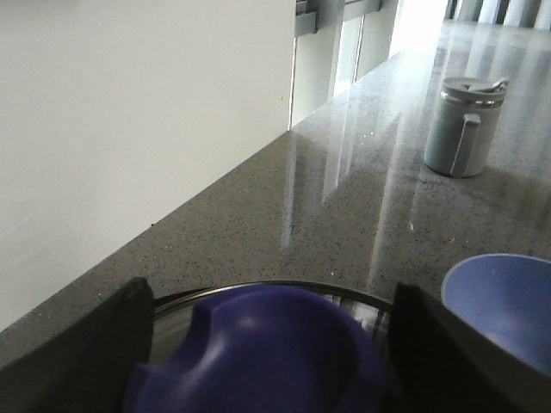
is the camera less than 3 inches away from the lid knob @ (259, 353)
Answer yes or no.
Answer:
no
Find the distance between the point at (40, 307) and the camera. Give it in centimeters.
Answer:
36.5 centimeters
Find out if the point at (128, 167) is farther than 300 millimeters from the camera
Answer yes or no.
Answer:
yes
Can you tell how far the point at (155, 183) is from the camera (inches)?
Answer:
18.2 inches
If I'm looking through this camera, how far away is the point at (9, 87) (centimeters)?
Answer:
29.4 centimeters
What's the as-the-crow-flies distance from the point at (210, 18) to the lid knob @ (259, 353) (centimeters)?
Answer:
43.4 centimeters
